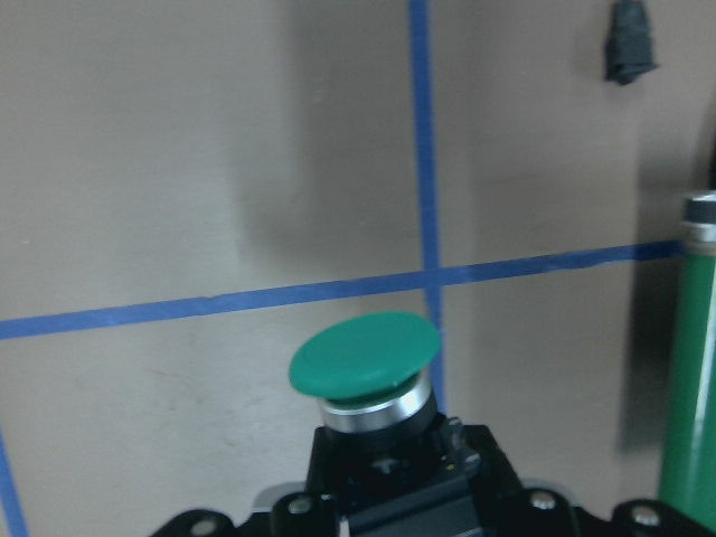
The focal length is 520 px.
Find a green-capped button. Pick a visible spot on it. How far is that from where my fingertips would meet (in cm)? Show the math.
Where the fingertips would meet: at (401, 456), depth ≈ 16.0 cm
Green-capped button: at (366, 355), depth ≈ 14.4 cm
Forward = object depth - fingertip depth = 14.4 - 16.0 = -1.6 cm
Right of the fingertips ≈ -1.1 cm
Down from the fingertips ≈ -3.4 cm
Total distance = √(forward² + right² + down²) = √((-1.6)² + (-1.1)² + (-3.4)²) = 3.9 cm
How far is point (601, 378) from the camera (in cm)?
31.4
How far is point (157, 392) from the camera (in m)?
0.282
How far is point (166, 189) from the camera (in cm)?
25.8
